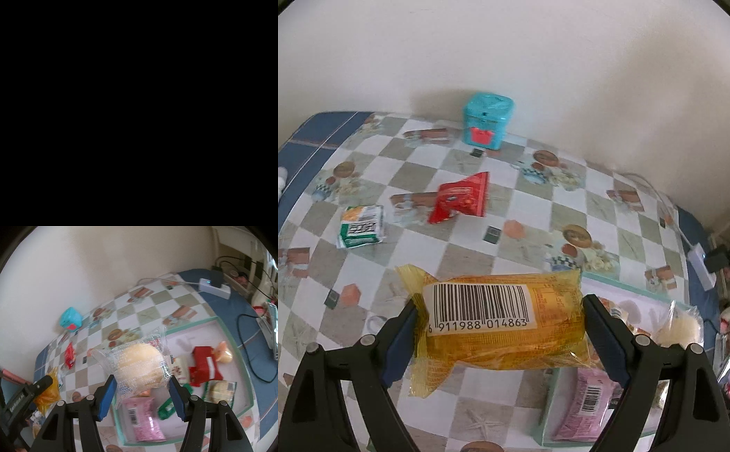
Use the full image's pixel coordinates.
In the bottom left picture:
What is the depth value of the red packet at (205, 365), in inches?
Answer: 6.7 inches
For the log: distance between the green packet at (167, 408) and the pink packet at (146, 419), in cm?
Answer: 4.6 centimeters
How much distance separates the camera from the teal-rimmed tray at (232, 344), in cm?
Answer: 17.6 centimeters
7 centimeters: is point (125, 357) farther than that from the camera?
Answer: Yes
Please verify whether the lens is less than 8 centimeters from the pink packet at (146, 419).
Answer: No
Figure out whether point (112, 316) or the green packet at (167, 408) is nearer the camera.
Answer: The green packet at (167, 408)
